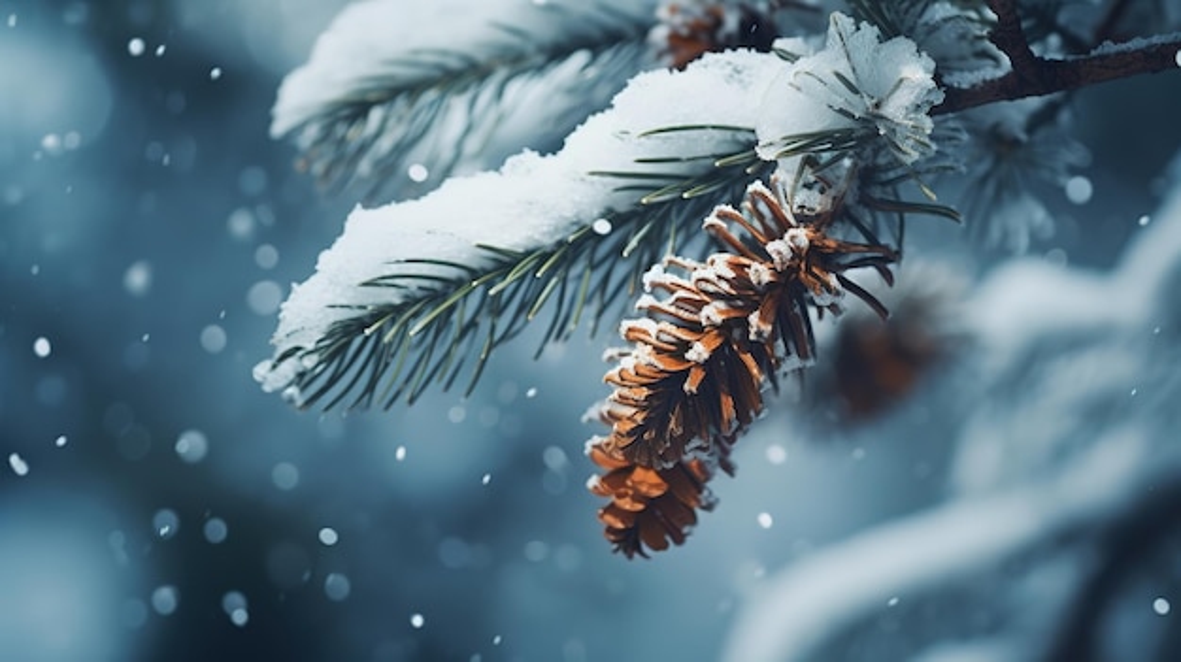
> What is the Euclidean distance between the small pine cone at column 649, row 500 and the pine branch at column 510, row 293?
5.9 centimeters
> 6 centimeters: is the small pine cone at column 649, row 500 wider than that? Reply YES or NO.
NO
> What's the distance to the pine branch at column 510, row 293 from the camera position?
38.6 centimeters
